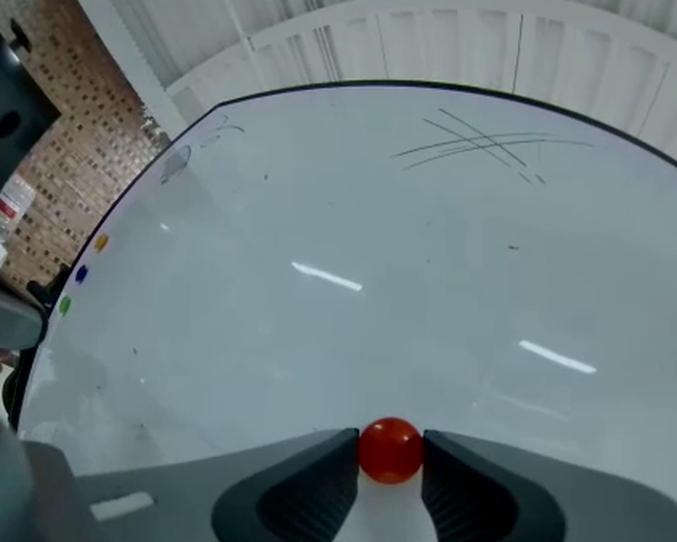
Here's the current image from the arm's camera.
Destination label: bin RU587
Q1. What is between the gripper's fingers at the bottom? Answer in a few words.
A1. A shiny red ball

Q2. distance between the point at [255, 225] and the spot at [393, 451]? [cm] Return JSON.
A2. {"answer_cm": 20.3}

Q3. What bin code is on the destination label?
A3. The destination label gives bin RU587.

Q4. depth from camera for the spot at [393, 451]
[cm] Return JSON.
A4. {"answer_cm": 8.8}

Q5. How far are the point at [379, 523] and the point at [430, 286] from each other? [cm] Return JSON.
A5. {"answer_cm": 13.3}

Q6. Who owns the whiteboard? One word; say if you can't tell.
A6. Unknown

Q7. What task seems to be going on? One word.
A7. Grasping

